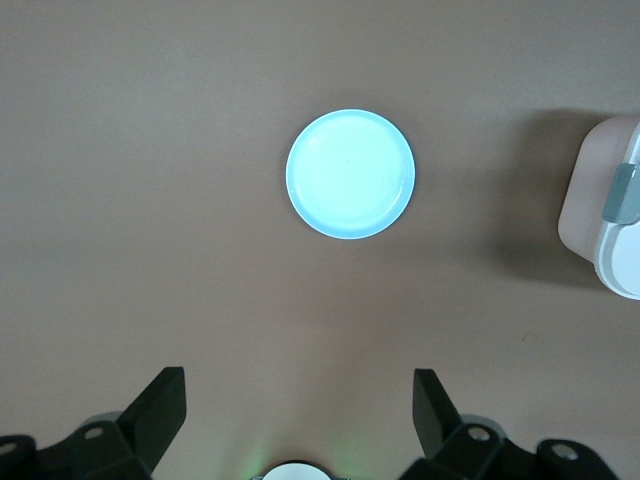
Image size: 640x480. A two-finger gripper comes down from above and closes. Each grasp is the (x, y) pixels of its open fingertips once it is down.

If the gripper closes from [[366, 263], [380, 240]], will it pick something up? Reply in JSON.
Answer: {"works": false, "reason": "misses"}

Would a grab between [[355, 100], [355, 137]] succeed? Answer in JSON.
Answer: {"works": true}

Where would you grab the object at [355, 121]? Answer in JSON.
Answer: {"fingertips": [[386, 161], [417, 150]]}

